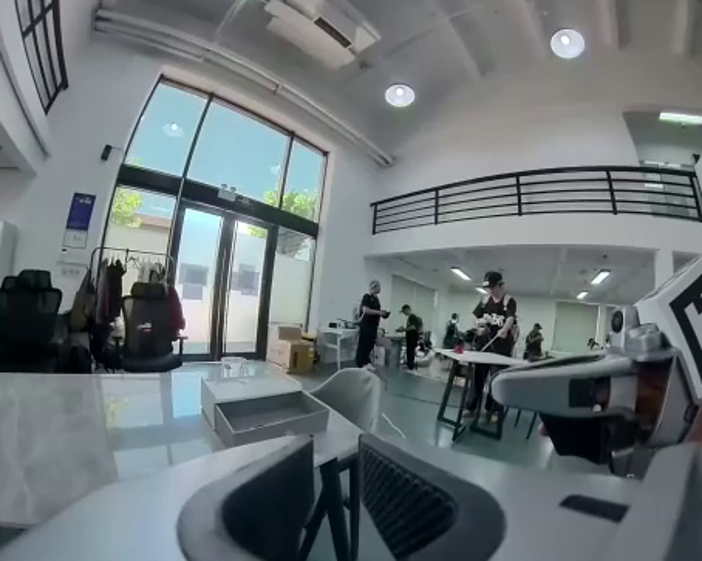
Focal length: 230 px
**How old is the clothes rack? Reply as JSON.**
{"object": "clothes rack", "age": null, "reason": "can't tell from the photo"}

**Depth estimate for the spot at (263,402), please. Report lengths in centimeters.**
50 cm.

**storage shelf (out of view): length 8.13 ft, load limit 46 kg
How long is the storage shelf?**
The storage shelf is 8.13 ft long.

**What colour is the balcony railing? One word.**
Black

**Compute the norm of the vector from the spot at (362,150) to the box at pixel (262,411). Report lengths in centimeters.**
611 cm.

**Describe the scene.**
This is a bright, high-ceilinged indoor workspace with tall glass doors and windows on the left and a railed balcony on the right. Several people in dark clothes stand near tables in the background. In the foreground, dark gripper jaws are in front of a pale table holding an open box.

